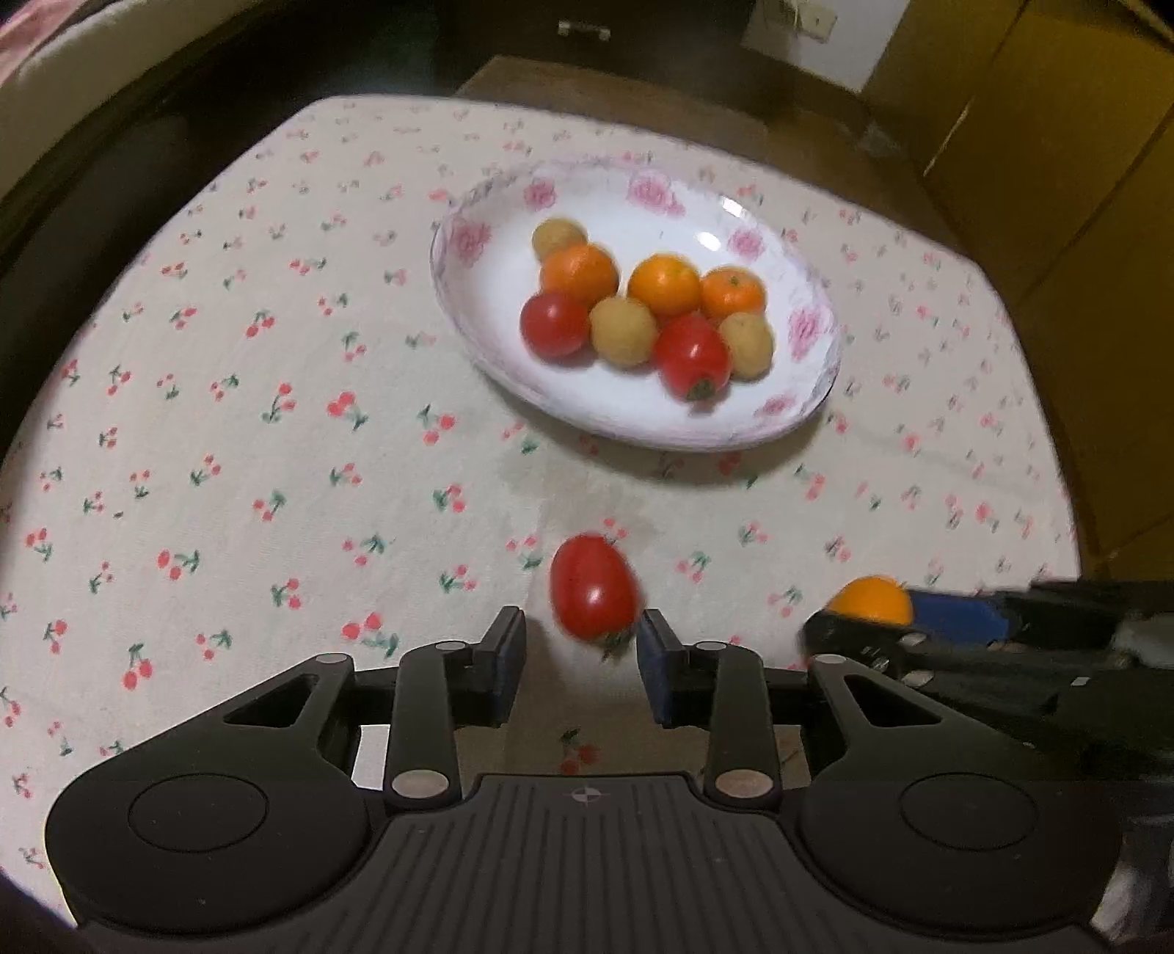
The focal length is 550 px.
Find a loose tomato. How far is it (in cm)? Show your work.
Pixel: (593, 585)
Edge pixels: (571, 637), (617, 549)
Size in the image = √((617 − 571)² + (637 − 549)²) = 99 px
Real size ≈ 3.1 cm
Distance from the camera = focal length × real size / size in the image = 550 × 3.1 / 99 = 17.2 cm
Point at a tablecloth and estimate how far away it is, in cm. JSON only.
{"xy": [221, 441], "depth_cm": 18.5}
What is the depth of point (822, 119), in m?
1.11
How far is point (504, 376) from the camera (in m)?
0.18
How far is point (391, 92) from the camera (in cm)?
65.3
